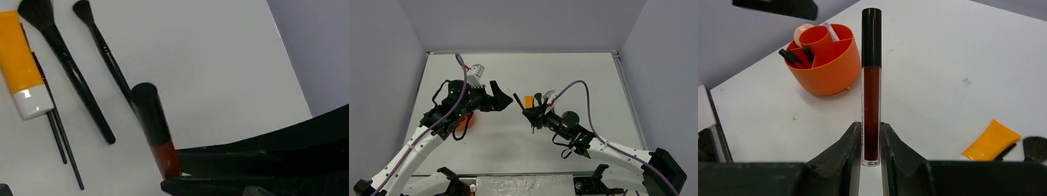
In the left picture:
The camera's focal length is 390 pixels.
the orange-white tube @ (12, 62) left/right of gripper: Left.
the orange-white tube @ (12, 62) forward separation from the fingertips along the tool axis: 0.240 meters.
